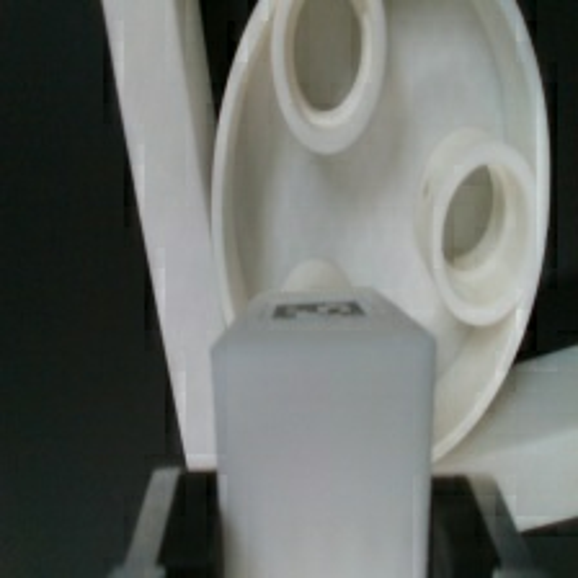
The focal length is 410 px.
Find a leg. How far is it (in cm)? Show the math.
Pixel: (323, 452)
Opposite edges: (218, 430), (429, 430)
Span in the image = 429 - 218 = 211 px
Real span ~ 3.8 cm
Distance = focal length * real span / span in the image = 410 * 3.8 / 211 = 7.4 cm
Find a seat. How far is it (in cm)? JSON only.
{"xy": [316, 212], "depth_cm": 14.7}
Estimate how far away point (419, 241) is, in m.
0.141
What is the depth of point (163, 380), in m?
0.169
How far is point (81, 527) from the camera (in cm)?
18.4
